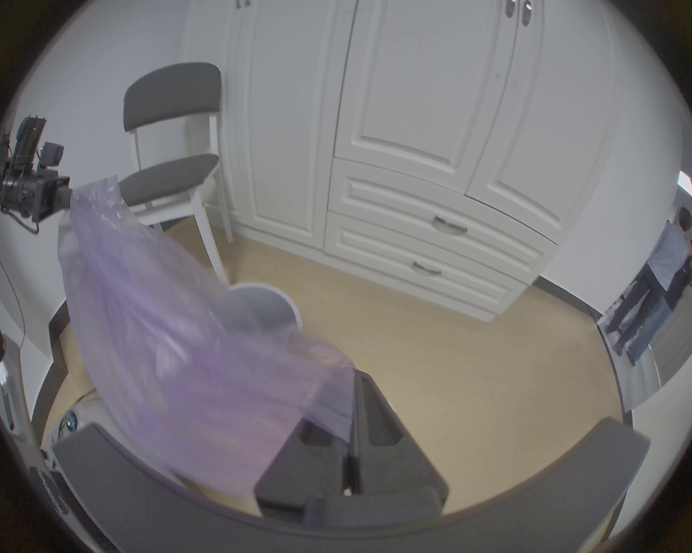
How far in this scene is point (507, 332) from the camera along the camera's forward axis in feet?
2.248

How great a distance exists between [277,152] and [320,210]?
0.837 ft

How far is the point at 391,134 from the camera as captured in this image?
0.417 meters

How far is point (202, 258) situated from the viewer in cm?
74.2

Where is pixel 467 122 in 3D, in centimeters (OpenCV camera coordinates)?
(30.2, -38.4, 32.8)

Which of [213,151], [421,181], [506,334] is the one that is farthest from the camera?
[506,334]

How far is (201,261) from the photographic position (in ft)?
2.394

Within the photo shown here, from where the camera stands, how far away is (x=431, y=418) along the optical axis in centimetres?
43.1

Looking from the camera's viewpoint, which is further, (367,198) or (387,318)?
(387,318)

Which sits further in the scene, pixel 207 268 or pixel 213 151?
pixel 207 268

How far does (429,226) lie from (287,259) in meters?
0.595

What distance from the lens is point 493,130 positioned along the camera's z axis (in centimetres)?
31.2

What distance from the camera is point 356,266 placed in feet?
2.521

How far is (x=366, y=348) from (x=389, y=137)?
0.622m

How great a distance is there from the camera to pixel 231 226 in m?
0.876

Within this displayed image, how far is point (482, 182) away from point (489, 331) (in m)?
0.621

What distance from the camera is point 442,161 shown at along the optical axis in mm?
417

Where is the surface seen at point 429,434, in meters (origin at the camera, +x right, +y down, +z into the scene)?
(0.233, 0.437, 0.397)

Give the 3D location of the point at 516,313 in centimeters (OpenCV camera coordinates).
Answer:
(92.2, 19.5, 78.4)

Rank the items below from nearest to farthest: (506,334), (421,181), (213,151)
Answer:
1. (421,181)
2. (213,151)
3. (506,334)

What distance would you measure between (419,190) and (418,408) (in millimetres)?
628

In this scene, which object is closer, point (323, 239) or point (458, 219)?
point (458, 219)

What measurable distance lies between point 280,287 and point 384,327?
1.356 ft
